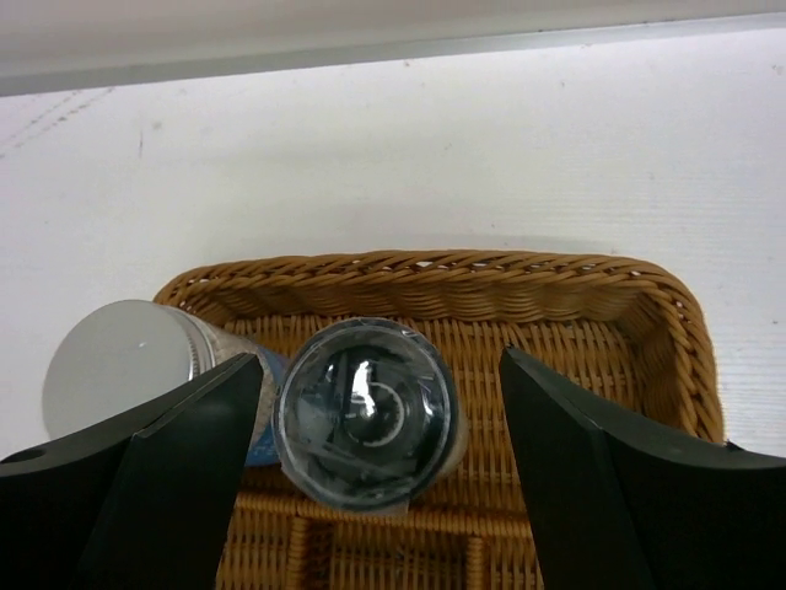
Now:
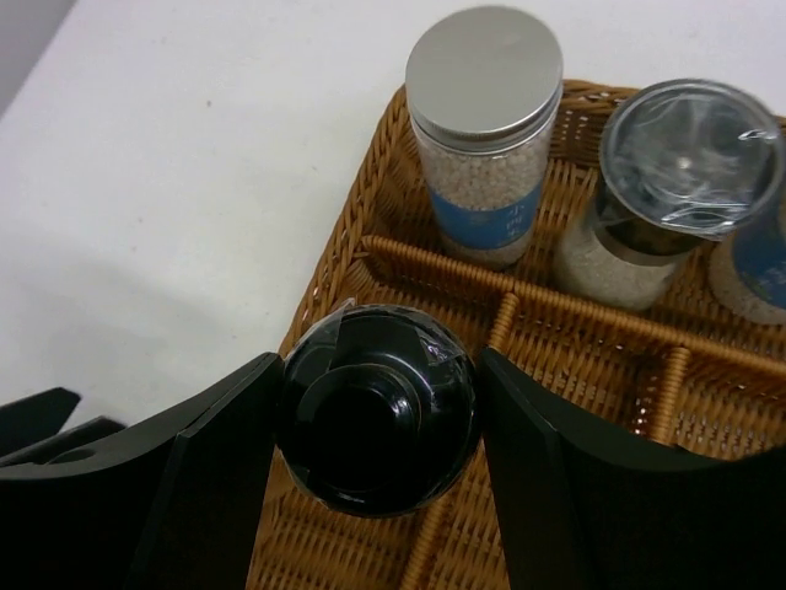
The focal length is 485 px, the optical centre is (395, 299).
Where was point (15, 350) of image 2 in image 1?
out of view
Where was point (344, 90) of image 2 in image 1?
[130, 284]
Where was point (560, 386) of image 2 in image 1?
[398, 570]
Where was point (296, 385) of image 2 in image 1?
moved
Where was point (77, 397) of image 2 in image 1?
out of view
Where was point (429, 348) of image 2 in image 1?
moved
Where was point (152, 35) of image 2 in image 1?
out of view
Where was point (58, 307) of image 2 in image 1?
out of view
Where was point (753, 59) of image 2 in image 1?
[506, 160]
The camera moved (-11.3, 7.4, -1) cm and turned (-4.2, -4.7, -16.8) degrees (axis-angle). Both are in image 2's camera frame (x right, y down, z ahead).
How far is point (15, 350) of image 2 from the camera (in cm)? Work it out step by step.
In image 1: out of view, so can't triangulate
Depth: about 36.8 cm
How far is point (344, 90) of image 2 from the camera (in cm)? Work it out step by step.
In image 1: (130, 284)
Lens distortion: small
With the camera's turn undone = (130, 284) rotated by (4.2, 4.7, 16.8) degrees = (197, 182)
Shift in x = 197 - 344 = -147 px
Pixels from centre = 197 - 395 = -198 px
Depth = (focal length * move right - pixels from centre * move ahead) / shift = (485 * (-11.3) - (-198) * (-1)) / (-147) = (-5480.5 - 198) / (-147) = -5678.5 / (-147) = 38.6 cm
